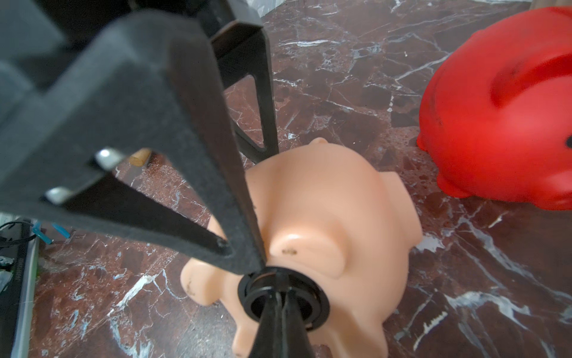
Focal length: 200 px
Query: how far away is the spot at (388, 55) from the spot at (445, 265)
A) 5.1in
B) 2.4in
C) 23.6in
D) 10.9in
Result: D)
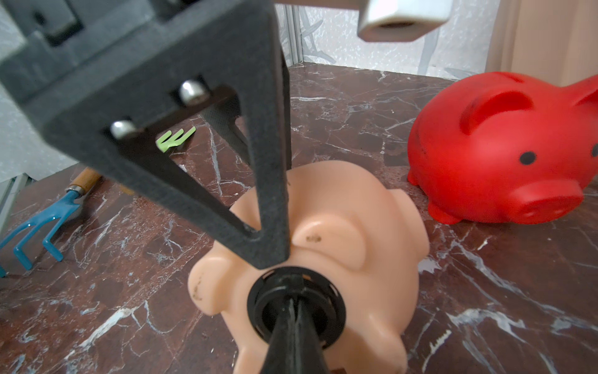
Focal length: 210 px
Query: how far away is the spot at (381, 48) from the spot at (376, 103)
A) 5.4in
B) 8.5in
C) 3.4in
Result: B)
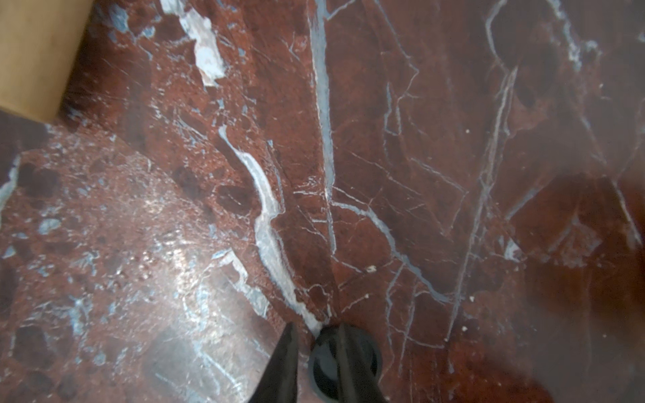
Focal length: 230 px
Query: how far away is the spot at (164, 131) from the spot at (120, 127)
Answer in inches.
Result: 0.7in.
